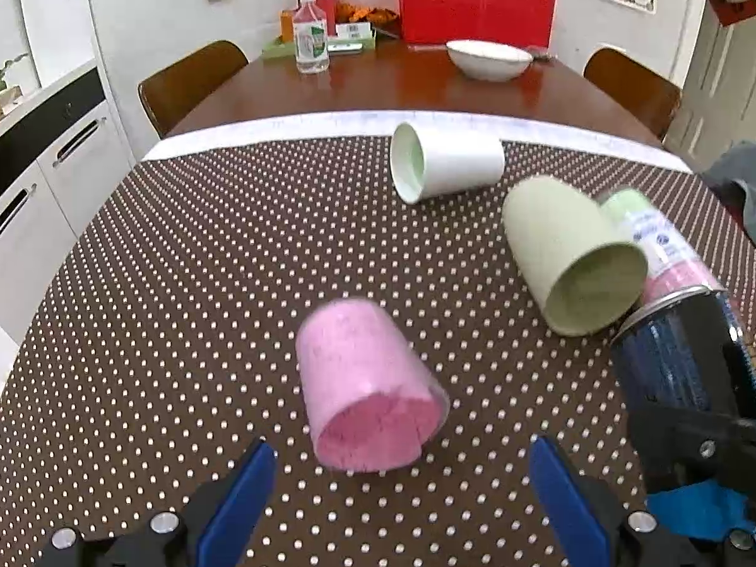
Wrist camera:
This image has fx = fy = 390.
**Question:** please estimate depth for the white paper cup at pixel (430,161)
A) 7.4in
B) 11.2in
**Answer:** B

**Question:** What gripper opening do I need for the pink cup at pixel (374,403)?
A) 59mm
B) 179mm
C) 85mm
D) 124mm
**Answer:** A

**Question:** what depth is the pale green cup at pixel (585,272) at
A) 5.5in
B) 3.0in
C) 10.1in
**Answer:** C

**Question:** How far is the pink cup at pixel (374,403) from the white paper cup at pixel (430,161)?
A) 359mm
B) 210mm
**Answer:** B

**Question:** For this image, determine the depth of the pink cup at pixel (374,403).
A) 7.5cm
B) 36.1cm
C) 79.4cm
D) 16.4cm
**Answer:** D

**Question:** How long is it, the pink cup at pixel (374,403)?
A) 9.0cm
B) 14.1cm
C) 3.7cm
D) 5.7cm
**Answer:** A

